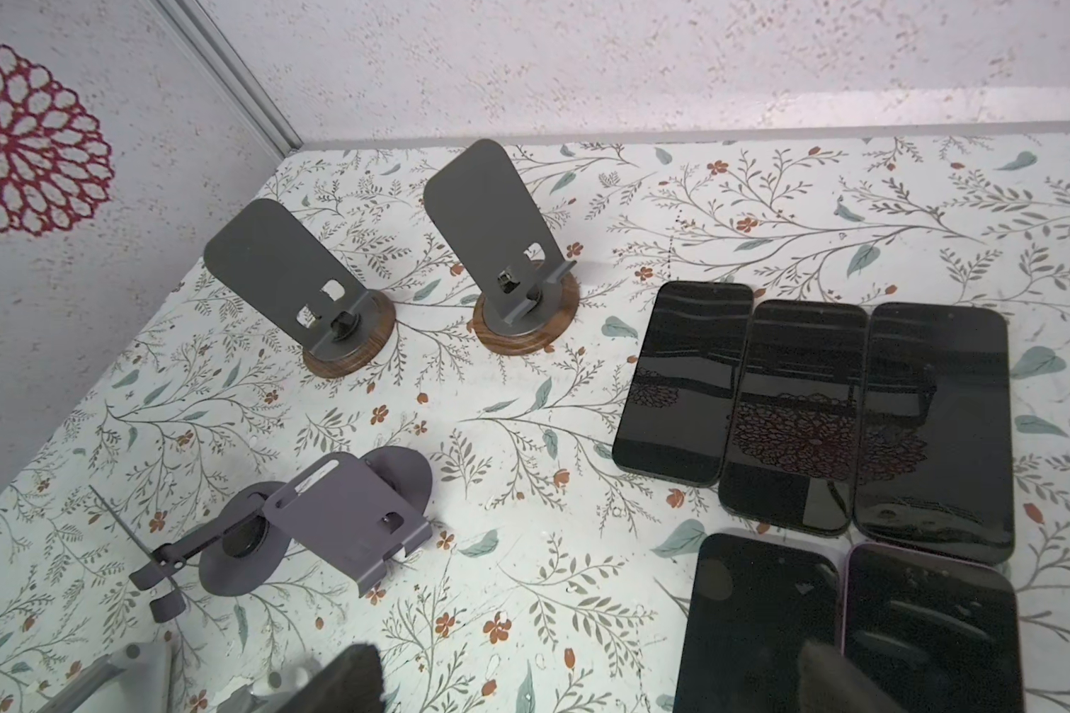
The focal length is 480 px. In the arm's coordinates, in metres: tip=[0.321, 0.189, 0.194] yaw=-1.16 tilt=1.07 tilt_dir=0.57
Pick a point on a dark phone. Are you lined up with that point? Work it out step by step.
Dark phone: at (792, 439)
Where the gripper would land if lowered vertically: (688, 707)
Gap right in the picture: about 0.079 m
Gap up in the picture: about 0.128 m
Picture right, in the arm's axes = (cos(yaw), sin(yaw)) = (cos(-1.16), sin(-1.16)) = (0.399, -0.917)
Picture up, in the arm's axes = (-sin(yaw), cos(yaw)) = (0.917, 0.399)
Move = gap right * picture right + gap up * picture up = 0.079 * (0.399, -0.917) + 0.128 * (0.917, 0.399) = (0.149, -0.021) m
Target = tip + move = (0.321, 0.189) + (0.149, -0.021) = (0.470, 0.168) m
Distance to move = sqrt(0.149^2 + (-0.021)^2) = 0.150 m
Lined up (within 0.02 m)? 0.150 >= 0.02, so no
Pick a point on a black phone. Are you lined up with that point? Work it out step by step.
Black phone: at (929, 610)
Where the gripper would land if lowered vertically: (688, 707)
Gap right in the picture: about 0.120 m
Gap up in the picture: about 0.035 m
Picture right, in the arm's axes = (cos(yaw), sin(yaw)) = (cos(-1.16), sin(-1.16)) = (0.399, -0.917)
Picture up, in the arm's axes = (-sin(yaw), cos(yaw)) = (0.917, 0.399)
Move = gap right * picture right + gap up * picture up = 0.120 * (0.399, -0.917) + 0.035 * (0.917, 0.399) = (0.080, -0.096) m
Target = tip + move = (0.321, 0.189) + (0.080, -0.096) = (0.401, 0.093) m
Distance to move = sqrt(0.080^2 + (-0.096)^2) = 0.125 m
Lined up (within 0.02 m)? 0.125 >= 0.02, so no
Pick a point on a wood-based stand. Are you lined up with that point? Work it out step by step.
Wood-based stand: at (504, 345)
Where the gripper would land if lowered vertically: (688, 707)
Gap right in the picture: about -0.117 m
Gap up in the picture: about 0.237 m
Picture right, in the arm's axes = (cos(yaw), sin(yaw)) = (cos(-1.16), sin(-1.16)) = (0.399, -0.917)
Picture up, in the arm's axes = (-sin(yaw), cos(yaw)) = (0.917, 0.399)
Move = gap right * picture right + gap up * picture up = -0.117 * (0.399, -0.917) + 0.237 * (0.917, 0.399) = (0.171, 0.202) m
Target = tip + move = (0.321, 0.189) + (0.171, 0.202) = (0.492, 0.391) m
Distance to move = sqrt(0.171^2 + 0.202^2) = 0.265 m
Lined up (within 0.02 m)? 0.265 >= 0.02, so no
